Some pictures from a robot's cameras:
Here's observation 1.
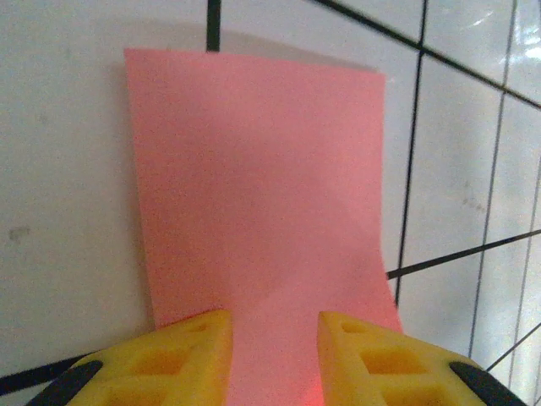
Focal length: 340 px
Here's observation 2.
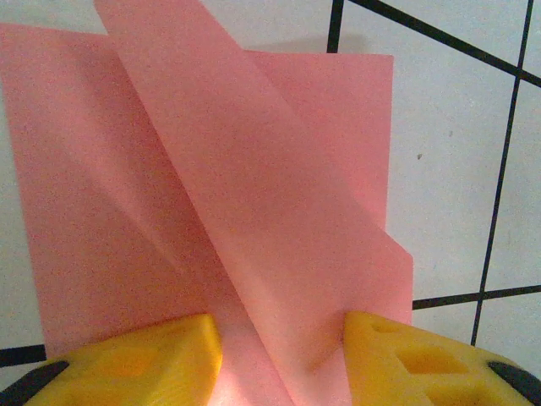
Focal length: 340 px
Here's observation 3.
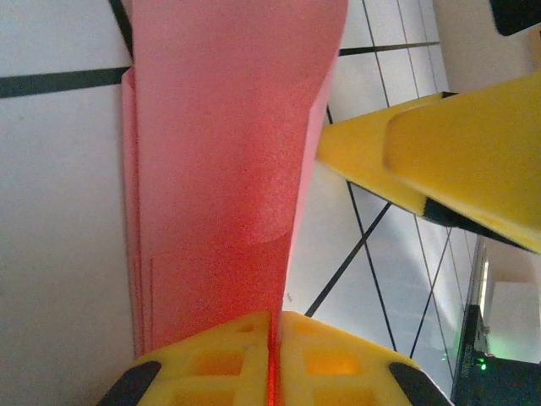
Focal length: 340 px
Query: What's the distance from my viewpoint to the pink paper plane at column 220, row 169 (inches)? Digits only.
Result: 4.2
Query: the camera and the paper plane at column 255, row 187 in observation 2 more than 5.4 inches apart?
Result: No.
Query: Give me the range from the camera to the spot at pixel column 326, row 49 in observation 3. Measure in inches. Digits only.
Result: 6.7
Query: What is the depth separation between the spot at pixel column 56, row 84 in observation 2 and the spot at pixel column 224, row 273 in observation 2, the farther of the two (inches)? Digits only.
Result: 0.9
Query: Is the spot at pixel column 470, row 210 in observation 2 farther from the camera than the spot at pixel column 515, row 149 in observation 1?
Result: No.
